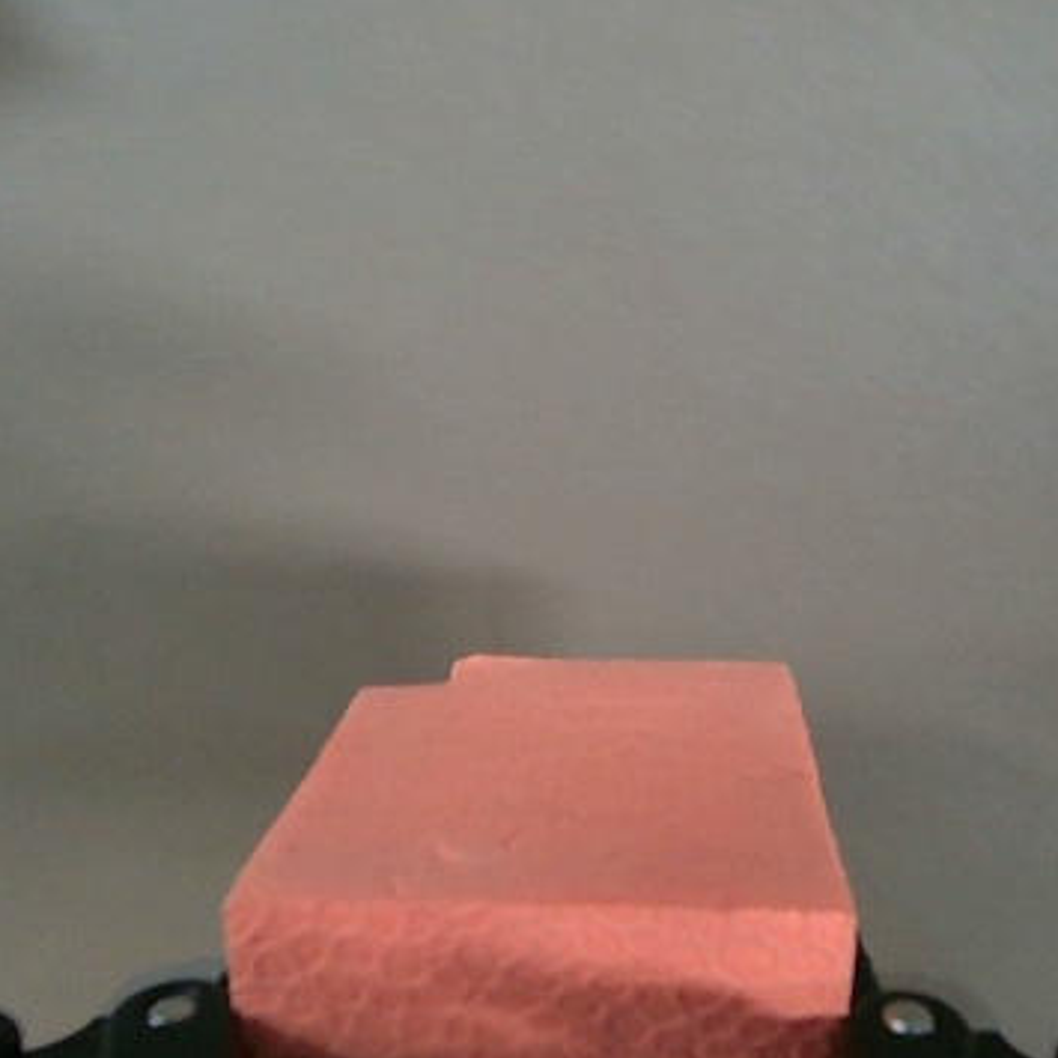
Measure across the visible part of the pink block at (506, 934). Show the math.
Actual size: about 6.1 cm
Endpoints: (227, 934), (853, 934)
Size in the image = 853 - 227 = 626 px
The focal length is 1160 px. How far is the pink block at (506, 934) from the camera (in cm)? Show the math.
Depth = focal length * actual size / size in the image = 1160 * 6.1 / 626 = 11.3 cm
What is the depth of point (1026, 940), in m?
0.281
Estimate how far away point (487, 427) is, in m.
0.250
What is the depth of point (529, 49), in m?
0.236
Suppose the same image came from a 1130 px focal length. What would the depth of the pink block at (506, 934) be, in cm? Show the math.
Depth = focal length * actual size / size in the image = 1130 * 6.1 / 626 = 11.0 cm
